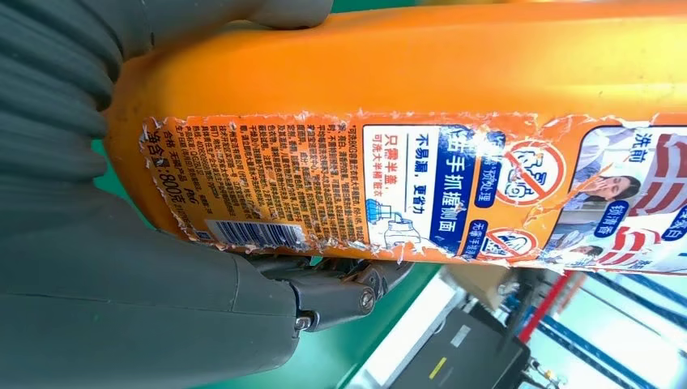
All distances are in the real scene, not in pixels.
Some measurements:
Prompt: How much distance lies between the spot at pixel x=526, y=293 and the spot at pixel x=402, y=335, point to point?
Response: 27.2cm

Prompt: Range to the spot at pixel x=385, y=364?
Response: 75.9cm

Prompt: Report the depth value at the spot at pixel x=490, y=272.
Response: 72.4cm

